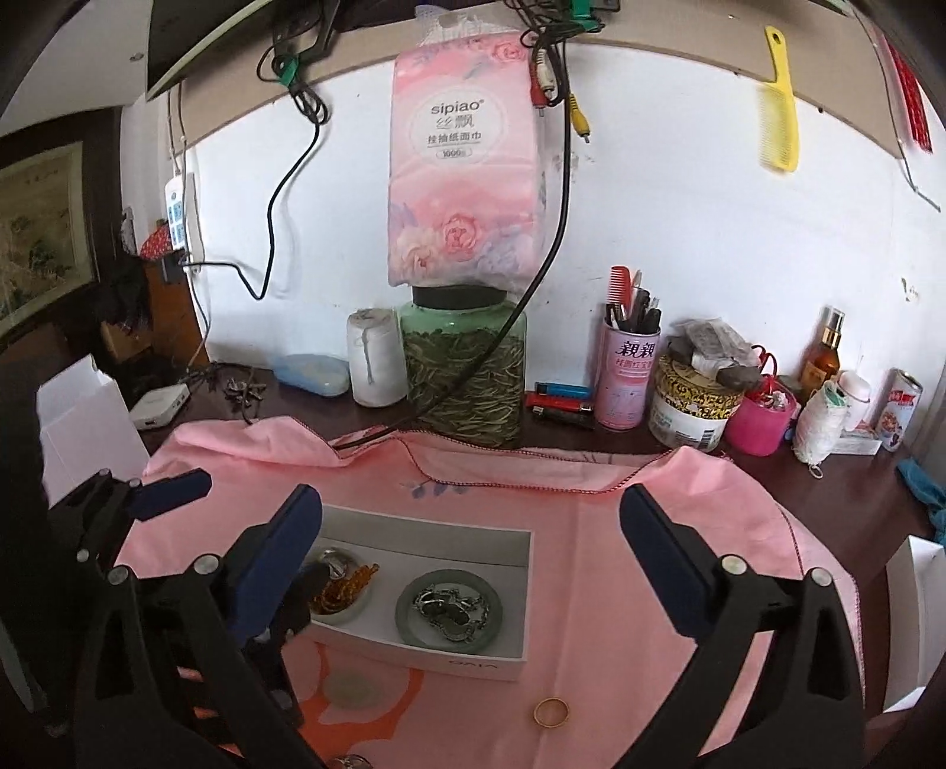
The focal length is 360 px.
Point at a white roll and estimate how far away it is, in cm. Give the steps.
Position in the image: (376, 360)
Opposite edges: (368, 308), (383, 407)
Size in the image = √((383 − 368)² + (407 − 308)²) = 100 px
Physical size ≈ 12.4 cm
Distance = focal length × physical size ÷ size in the image = 360 × 12.4 ÷ 100 = 44.6 cm
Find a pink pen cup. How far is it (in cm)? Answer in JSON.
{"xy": [627, 378], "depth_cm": 35.7}
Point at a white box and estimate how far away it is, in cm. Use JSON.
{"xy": [473, 535], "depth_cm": 23.4}
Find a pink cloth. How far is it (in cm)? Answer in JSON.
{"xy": [621, 562], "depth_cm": 23.9}
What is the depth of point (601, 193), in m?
0.329
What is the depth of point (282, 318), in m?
0.516
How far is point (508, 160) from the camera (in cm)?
24.7
